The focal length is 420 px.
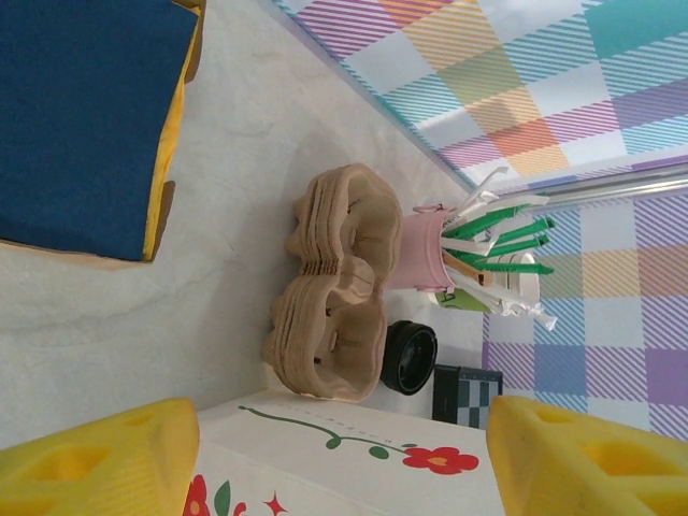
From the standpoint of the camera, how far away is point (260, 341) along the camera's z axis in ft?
1.302

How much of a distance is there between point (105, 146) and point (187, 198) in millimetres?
87

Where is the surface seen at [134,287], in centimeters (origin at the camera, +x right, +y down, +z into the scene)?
(-15.0, 2.1, 31.1)

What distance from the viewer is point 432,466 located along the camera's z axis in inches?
8.90

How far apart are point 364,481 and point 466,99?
550mm

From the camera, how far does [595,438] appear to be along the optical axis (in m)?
0.070

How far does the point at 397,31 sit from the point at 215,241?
337mm

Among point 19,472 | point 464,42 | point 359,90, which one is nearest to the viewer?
point 19,472

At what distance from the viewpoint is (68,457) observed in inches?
2.78

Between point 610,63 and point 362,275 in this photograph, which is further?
point 610,63

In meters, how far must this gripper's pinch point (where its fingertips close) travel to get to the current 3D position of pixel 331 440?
0.190

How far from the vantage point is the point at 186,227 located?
348 millimetres

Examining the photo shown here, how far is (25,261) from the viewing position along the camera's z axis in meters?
0.260

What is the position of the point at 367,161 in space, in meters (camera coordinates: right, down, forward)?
(0.039, -0.129, 0.558)

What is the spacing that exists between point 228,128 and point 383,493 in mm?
325

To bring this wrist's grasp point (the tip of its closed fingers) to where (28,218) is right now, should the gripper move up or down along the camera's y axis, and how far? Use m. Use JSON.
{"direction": "up", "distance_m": 0.058}

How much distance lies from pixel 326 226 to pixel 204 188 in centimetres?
11.0

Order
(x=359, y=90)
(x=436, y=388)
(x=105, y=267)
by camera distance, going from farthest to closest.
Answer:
1. (x=436, y=388)
2. (x=359, y=90)
3. (x=105, y=267)

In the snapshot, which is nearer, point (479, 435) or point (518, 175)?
point (479, 435)

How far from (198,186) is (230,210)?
0.037 meters

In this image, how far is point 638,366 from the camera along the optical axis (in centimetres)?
70.0

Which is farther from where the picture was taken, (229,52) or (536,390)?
(536,390)

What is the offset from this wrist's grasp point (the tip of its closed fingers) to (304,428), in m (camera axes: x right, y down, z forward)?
(-0.023, 0.080, 0.193)

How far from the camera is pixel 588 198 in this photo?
79.9 cm

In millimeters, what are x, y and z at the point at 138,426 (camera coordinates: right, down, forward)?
(-36, 30, 76)

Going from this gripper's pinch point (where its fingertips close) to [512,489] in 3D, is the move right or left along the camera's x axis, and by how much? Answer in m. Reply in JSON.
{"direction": "right", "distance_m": 0.033}

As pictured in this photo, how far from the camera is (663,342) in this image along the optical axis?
0.688m
